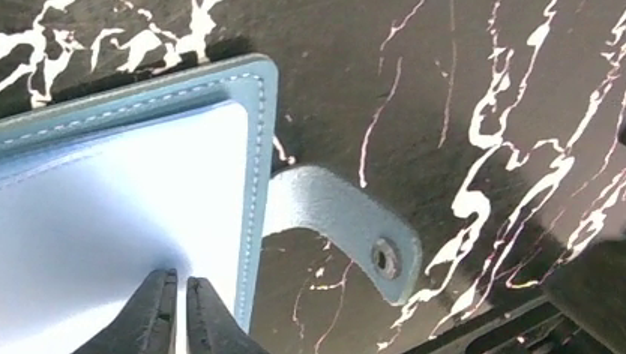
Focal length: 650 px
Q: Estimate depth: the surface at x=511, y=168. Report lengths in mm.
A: 246 millimetres
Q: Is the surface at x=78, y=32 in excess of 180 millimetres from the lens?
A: no
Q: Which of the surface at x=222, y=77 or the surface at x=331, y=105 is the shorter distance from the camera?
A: the surface at x=222, y=77
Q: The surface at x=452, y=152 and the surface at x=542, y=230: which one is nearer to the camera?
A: the surface at x=452, y=152
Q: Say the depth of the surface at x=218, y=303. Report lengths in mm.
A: 122 millimetres
